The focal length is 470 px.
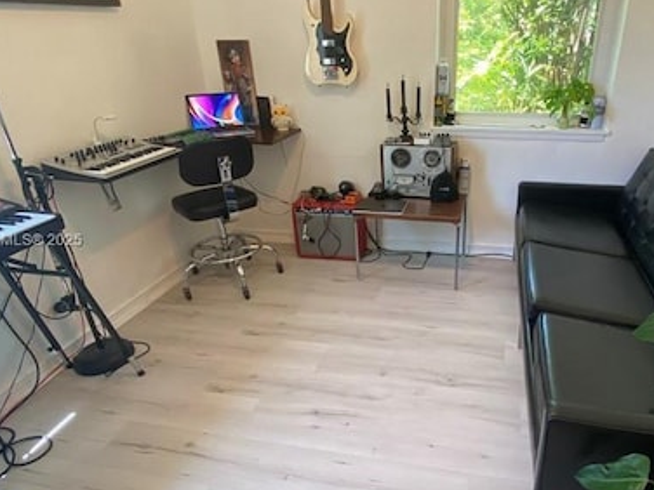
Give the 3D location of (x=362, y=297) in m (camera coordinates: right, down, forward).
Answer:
(0.23, 0.30, 2.70)

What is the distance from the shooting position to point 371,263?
309 cm

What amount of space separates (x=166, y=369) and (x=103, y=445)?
0.43 m

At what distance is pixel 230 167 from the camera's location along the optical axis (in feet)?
8.69

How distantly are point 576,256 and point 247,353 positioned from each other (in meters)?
1.60

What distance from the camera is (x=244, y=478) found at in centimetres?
170

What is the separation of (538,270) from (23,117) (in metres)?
2.24

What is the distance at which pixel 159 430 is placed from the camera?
1970 millimetres

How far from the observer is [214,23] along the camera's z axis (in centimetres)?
308

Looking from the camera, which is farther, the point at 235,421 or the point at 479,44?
the point at 479,44

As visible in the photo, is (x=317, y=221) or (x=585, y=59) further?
(x=317, y=221)

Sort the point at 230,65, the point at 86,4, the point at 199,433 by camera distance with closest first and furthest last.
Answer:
the point at 199,433 < the point at 86,4 < the point at 230,65

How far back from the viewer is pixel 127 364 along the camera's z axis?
7.76 feet

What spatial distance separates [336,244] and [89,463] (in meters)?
1.75

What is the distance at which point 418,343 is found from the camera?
88.7 inches

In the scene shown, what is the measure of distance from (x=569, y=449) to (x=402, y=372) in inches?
40.2

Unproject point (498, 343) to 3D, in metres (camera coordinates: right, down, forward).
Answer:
(0.84, 0.48, 2.18)

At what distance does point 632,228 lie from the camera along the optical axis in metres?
2.11

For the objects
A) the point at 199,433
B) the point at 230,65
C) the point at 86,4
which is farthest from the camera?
the point at 230,65

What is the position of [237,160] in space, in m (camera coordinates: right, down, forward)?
(-0.45, -0.46, 2.66)

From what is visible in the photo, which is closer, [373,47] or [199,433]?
[199,433]

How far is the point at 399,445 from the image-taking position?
1.72 meters

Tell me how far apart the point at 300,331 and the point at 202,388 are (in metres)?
0.53
